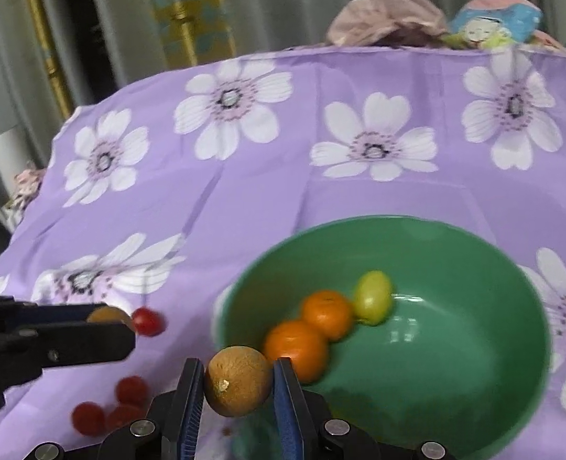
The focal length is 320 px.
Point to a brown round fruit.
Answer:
[106, 315]

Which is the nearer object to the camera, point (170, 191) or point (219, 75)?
point (170, 191)

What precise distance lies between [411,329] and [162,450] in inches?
9.10

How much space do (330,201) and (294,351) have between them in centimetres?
27.2

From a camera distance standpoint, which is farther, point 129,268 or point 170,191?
point 170,191

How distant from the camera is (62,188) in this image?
0.671 m

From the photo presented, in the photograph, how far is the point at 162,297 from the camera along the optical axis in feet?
0.993

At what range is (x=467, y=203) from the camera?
1.349 ft

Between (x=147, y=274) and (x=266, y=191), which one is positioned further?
(x=266, y=191)

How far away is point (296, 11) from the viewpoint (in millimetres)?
900

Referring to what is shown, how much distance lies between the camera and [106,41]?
0.863 m

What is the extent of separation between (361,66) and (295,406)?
2.046 ft

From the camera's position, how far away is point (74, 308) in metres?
0.132

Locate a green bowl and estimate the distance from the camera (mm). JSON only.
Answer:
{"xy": [396, 225], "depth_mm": 257}

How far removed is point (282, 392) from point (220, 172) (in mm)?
541

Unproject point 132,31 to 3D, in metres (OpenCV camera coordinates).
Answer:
(-0.480, -0.723, 0.887)

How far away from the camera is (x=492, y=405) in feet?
0.524

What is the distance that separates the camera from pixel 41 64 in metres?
0.940

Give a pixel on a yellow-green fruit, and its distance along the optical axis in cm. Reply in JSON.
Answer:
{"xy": [372, 295], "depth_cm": 25.1}

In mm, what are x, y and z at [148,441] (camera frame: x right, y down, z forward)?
(-32, 50, 60)
